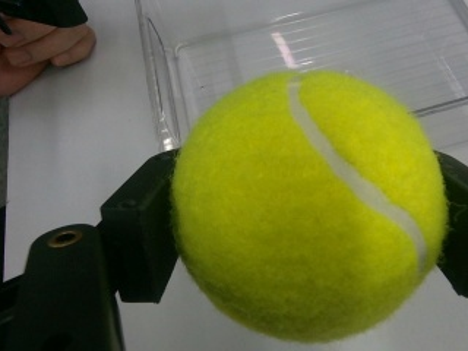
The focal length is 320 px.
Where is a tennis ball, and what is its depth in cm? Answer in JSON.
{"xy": [310, 202], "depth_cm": 6.2}
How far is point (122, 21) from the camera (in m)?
0.290
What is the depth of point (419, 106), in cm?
24.1
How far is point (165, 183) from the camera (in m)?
0.081
